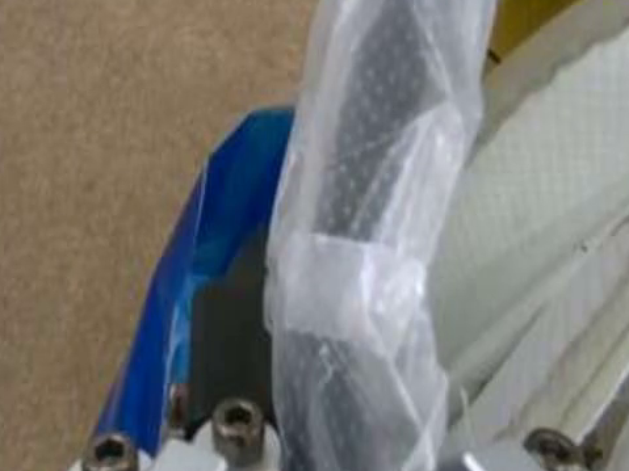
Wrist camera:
<question>How distant is the surface at x=63, y=420 from the surface at x=240, y=3?
(A) 1.2 inches
(B) 2.6 inches
(C) 5.7 inches
(D) 12.3 inches</question>
<answer>D</answer>
<question>how far behind the surface at x=65, y=105, depth-wise, is the surface at x=240, y=3?
(A) 6.9 inches
(B) 13.2 inches
(C) 3.7 inches</question>
<answer>C</answer>
<question>Compute the depth of the surface at x=131, y=202 in camera coordinates.
(A) 10.4 inches
(B) 32.9 inches
(C) 18.5 inches</question>
<answer>C</answer>
<question>Please report the distance between the lens and the surface at x=65, y=260.
(A) 7.2 inches
(B) 11.1 inches
(C) 17.2 inches</question>
<answer>C</answer>
<question>What's the 3D distance the surface at x=59, y=286 to the surface at x=114, y=318?
(A) 5.0 inches
(B) 2.9 inches
(C) 1.6 inches
(D) 8.7 inches</question>
<answer>C</answer>
<question>How far is the surface at x=114, y=318 from me, looking through this camera?
(A) 33.8 inches
(B) 8.7 inches
(C) 17.1 inches
(D) 4.4 inches</question>
<answer>C</answer>
